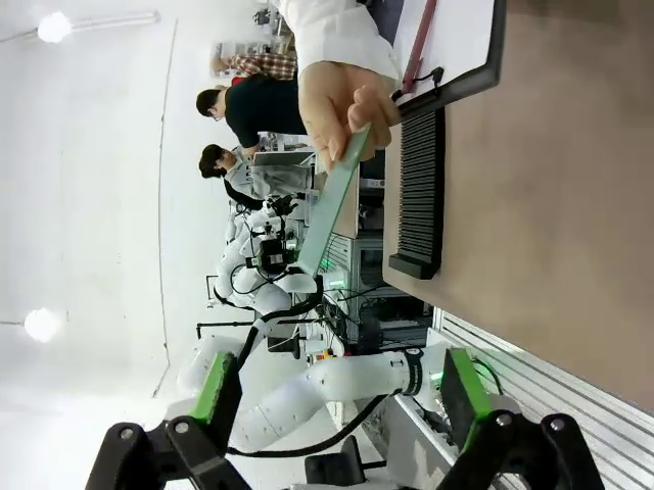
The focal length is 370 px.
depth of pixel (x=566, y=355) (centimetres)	42.2
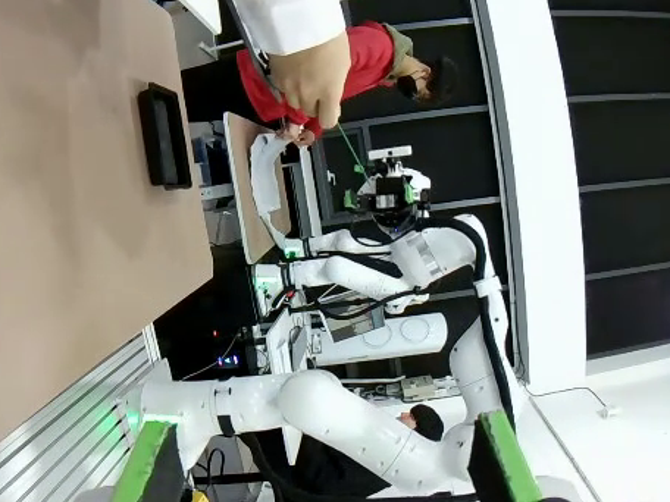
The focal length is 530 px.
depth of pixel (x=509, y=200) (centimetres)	463.2
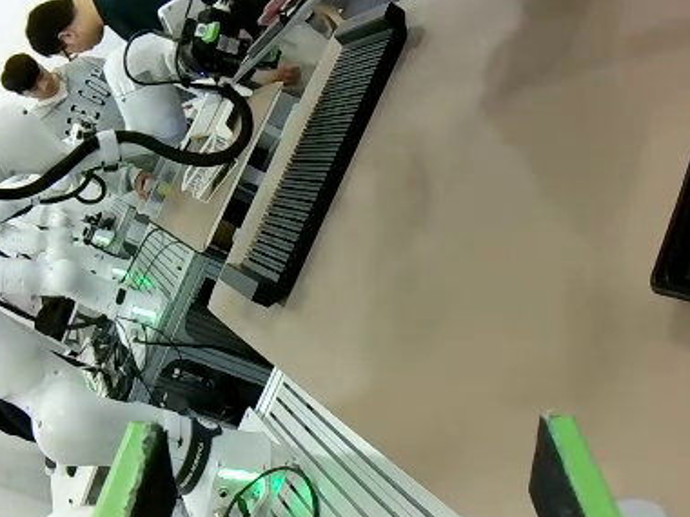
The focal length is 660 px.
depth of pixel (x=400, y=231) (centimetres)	73.0
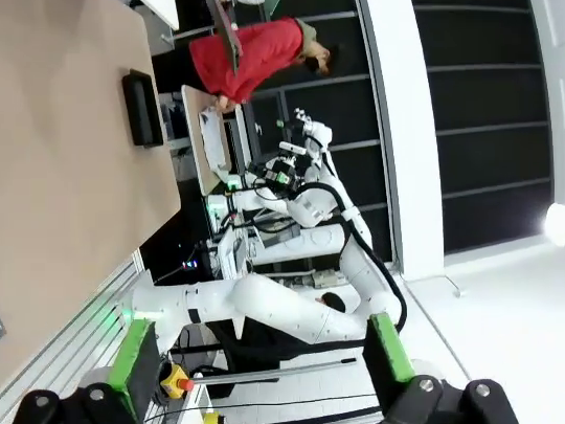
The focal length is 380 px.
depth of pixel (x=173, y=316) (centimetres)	94.1
